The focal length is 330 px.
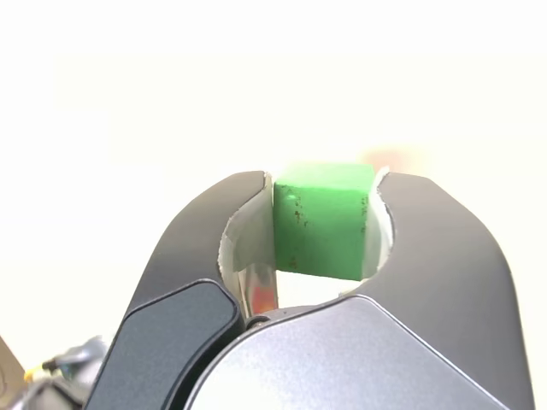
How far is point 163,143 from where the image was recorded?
1.049 feet

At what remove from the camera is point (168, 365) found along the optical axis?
0.060 meters

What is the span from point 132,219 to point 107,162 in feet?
0.208

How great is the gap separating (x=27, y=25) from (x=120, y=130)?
121 millimetres

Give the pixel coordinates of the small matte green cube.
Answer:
(320, 223)

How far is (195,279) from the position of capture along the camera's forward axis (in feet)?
0.247

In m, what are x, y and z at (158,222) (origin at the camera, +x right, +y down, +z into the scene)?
(-0.119, 0.018, 0.352)

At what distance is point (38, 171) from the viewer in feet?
1.170

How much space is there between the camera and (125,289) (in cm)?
39.1

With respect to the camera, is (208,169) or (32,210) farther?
(32,210)

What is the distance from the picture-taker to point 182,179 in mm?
329

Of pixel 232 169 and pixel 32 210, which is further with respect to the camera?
pixel 32 210

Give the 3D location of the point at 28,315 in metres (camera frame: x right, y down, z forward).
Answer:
(-0.321, 0.146, 0.438)

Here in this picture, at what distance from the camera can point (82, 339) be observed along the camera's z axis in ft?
1.425

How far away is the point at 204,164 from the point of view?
1.047 feet

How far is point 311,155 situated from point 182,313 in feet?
0.777

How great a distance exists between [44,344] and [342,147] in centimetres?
47.1

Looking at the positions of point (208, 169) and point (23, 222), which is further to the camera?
point (23, 222)
